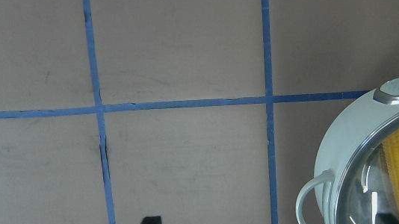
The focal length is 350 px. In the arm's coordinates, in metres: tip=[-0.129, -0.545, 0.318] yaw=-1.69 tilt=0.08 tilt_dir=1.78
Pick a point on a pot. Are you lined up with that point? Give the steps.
Pot: at (333, 166)
Where the gripper would land: (265, 110)
Offset right in the image ≈ 0.073 m
Offset up in the image ≈ -0.044 m
Image right, in the arm's axes = (cos(yaw), sin(yaw)) = (cos(-1.69), sin(-1.69)) = (-0.119, -0.993)
Image up, in the arm's axes = (-sin(yaw), cos(yaw)) = (0.993, -0.119)
Move = offset right × image right + offset up × image up = 0.073 × (-0.119, -0.993) + (-0.044) × (0.993, -0.119) = (-0.052, -0.067) m
Goal = tip + move = (-0.129, -0.545) + (-0.052, -0.067) = (-0.181, -0.612) m
Length of the move = √((-0.052)² + (-0.067)²) = 0.085 m
Lined up (within 0.02 m)? 0.085 ≥ 0.02, so no
